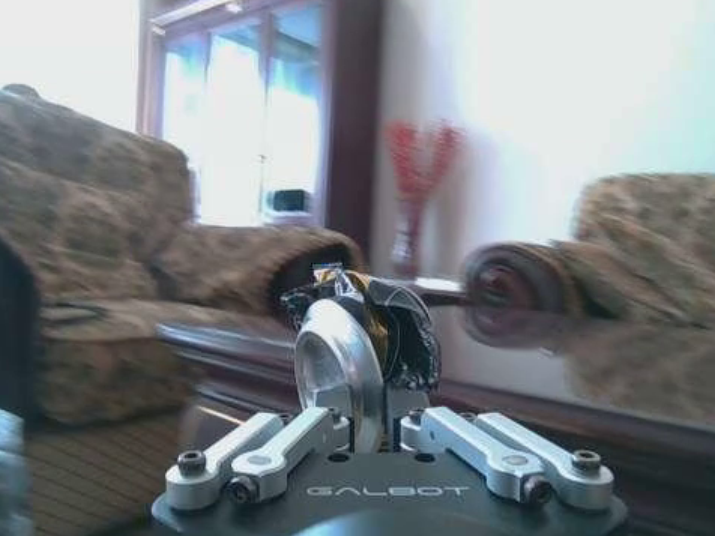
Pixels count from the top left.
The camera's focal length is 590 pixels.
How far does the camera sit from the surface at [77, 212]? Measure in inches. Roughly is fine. It's roughly 58 inches from the lens.
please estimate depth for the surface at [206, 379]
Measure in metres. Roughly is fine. 0.69 metres or so.
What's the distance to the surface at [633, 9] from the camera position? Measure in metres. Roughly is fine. Approximately 2.33 metres.
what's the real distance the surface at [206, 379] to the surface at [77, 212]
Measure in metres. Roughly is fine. I'd say 0.97 metres.
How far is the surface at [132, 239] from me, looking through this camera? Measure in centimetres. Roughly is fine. I'd estimate 160 centimetres.
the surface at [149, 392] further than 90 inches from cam no
